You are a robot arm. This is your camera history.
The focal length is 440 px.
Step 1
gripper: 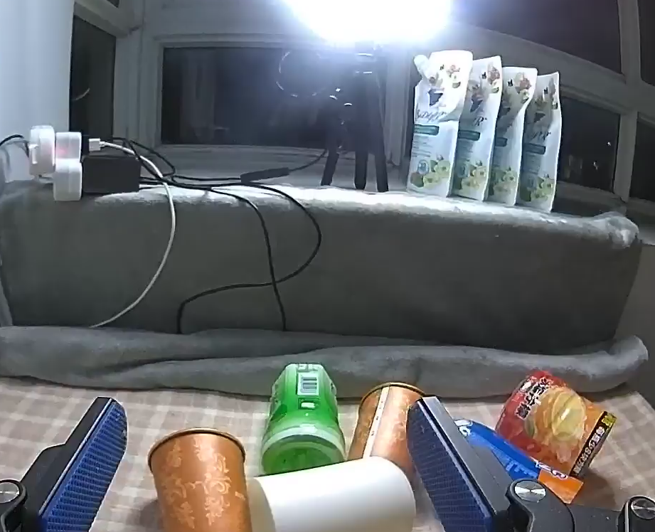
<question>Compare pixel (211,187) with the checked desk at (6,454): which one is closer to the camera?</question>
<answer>The checked desk at (6,454)</answer>
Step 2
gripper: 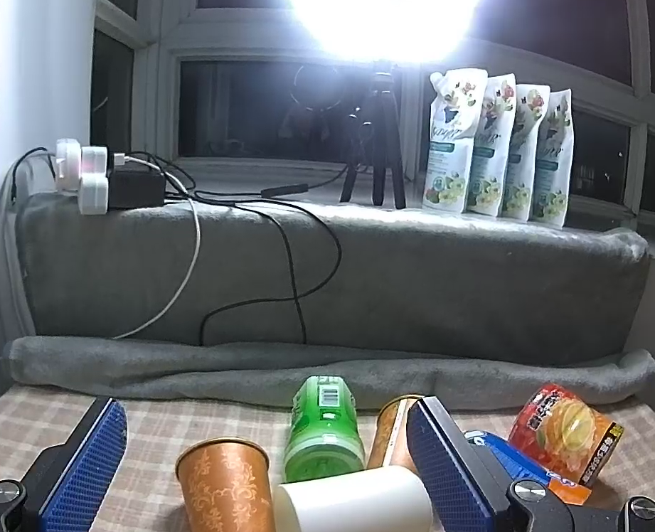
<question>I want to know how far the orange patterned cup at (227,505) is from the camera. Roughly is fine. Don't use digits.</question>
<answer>Two hundred forty-six millimetres</answer>
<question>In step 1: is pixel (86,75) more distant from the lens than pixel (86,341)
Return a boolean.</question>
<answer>True</answer>
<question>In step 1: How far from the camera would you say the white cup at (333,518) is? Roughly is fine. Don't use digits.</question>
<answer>Two hundred twenty-four millimetres</answer>
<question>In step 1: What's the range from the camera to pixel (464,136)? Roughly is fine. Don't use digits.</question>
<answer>Six hundred thirty-two millimetres</answer>
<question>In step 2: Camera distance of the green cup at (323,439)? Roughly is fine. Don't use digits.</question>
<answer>Three hundred fifteen millimetres</answer>
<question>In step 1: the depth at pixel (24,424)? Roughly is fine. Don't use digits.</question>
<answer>Three hundred twenty-five millimetres</answer>
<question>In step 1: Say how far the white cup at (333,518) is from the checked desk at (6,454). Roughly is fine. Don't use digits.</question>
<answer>Two hundred ninety-two millimetres</answer>
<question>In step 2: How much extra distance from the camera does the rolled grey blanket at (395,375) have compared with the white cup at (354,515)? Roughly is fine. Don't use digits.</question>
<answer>Two hundred twenty-two millimetres</answer>
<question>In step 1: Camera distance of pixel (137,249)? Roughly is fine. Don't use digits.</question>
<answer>Four hundred thirty-one millimetres</answer>
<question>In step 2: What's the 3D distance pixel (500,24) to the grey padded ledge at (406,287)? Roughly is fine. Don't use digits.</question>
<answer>One thousand one hundred thirteen millimetres</answer>
